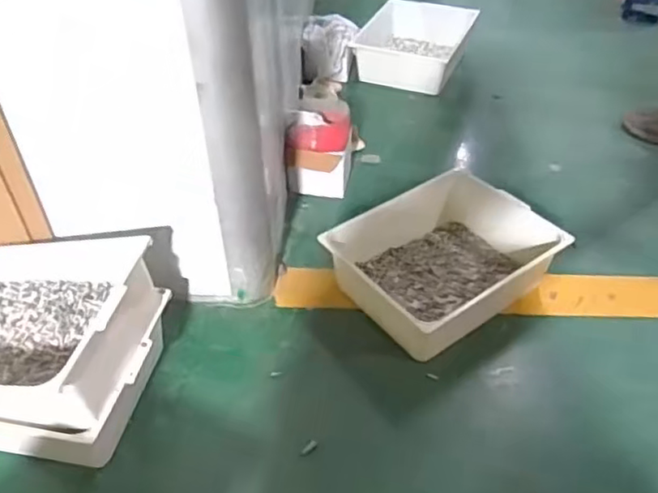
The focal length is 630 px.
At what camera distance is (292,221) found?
1.33m

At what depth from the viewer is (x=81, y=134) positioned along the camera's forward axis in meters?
0.98

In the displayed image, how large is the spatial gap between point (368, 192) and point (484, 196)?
0.885ft

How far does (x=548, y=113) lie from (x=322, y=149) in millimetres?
697

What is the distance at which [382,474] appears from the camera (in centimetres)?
94.3

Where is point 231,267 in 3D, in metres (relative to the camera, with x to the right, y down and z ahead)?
(-0.168, 0.035, 1.075)

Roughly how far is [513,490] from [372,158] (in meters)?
0.85

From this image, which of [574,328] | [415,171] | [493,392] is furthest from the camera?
[415,171]

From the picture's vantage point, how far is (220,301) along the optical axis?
3.789 feet

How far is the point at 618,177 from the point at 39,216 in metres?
1.17

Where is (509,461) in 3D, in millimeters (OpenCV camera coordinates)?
(270, 322, 938)

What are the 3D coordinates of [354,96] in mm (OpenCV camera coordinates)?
(73, -427, 1781)

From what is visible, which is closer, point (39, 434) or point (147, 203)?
point (39, 434)

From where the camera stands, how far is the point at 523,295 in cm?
111.1

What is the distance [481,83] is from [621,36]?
0.50m

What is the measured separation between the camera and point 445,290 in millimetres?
1160

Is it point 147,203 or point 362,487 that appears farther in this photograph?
point 147,203

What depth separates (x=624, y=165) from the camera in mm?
1411

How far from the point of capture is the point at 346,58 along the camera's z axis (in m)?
1.74

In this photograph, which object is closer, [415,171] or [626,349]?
[626,349]

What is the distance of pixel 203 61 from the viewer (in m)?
0.84

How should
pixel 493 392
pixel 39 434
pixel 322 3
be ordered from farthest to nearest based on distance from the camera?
pixel 322 3
pixel 493 392
pixel 39 434

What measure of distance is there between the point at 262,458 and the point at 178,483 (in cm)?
12.1
